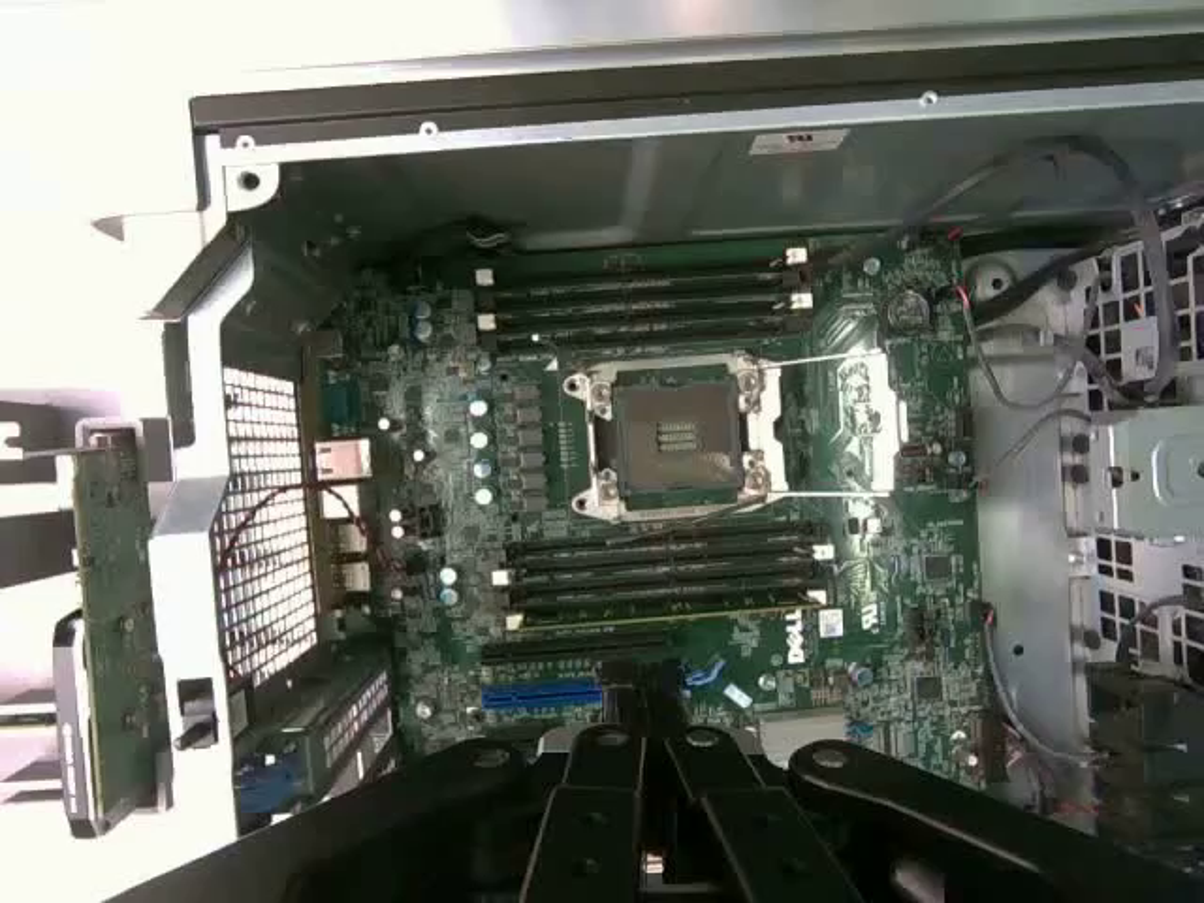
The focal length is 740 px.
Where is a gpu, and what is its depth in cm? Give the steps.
Position in the image: (111, 623)
Endpoints: (118, 821), (123, 428)
Size in the image = √((123 − 118)² + (821 − 428)²) = 393 px
Real size ≈ 16.6 cm
Depth = focal length × real size / size in the image = 740 × 16.6 / 393 = 31.3 cm
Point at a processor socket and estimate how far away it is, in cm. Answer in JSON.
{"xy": [678, 433], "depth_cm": 34.9}
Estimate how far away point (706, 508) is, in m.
0.351
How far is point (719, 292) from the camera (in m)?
0.348
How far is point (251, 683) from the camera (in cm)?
22.8
